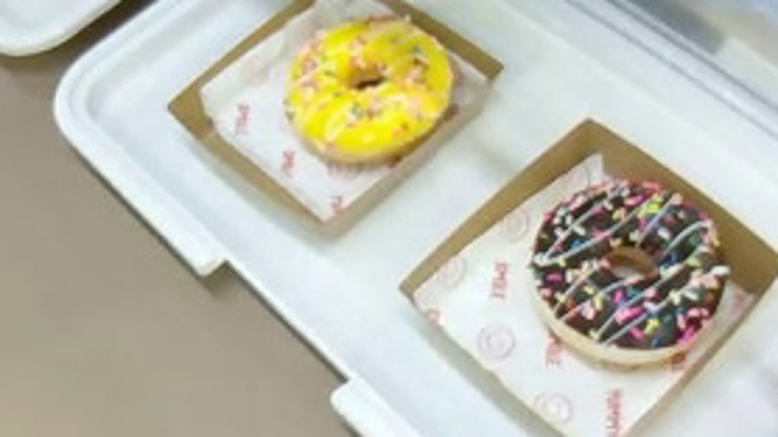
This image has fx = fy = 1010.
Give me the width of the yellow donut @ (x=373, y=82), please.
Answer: 3.5 inches
